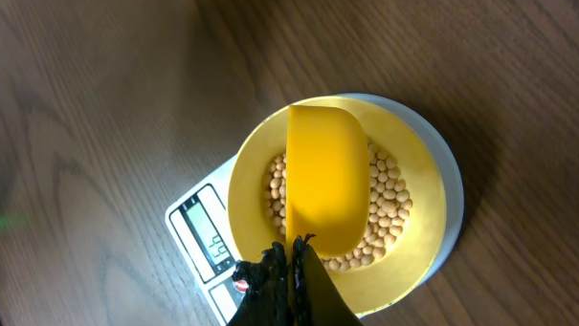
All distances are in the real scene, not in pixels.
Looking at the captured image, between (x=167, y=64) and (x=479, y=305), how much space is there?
0.328m

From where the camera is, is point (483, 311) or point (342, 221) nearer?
point (342, 221)

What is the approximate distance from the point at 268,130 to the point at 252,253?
2.94 inches

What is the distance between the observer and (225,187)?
0.819ft

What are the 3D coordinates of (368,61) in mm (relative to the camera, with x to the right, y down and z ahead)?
(63, -81, 249)

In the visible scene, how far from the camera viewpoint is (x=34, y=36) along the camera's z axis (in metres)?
0.342

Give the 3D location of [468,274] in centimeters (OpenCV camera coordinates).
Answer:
(12.8, 8.0, 22.4)

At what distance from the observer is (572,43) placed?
0.710 feet

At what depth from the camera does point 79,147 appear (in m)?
0.317

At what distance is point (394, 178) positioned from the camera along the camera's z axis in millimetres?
196

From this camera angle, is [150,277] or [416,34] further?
[150,277]

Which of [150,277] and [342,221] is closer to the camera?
[342,221]

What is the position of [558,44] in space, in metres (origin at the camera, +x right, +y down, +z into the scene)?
(0.186, -0.082, 0.218)

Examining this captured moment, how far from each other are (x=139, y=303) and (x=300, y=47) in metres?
0.279

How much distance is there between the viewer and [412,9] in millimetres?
243

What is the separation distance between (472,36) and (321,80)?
0.115 metres

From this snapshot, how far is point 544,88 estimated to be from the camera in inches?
8.63

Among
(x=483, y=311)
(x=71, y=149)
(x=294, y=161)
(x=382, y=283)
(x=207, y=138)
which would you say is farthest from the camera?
(x=71, y=149)

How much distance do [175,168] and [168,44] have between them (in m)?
0.121

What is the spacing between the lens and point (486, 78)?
22.8cm

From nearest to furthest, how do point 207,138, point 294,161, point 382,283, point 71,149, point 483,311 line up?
point 294,161
point 382,283
point 483,311
point 207,138
point 71,149

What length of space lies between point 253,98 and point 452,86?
15.8 centimetres

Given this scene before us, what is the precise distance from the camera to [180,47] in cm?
29.3
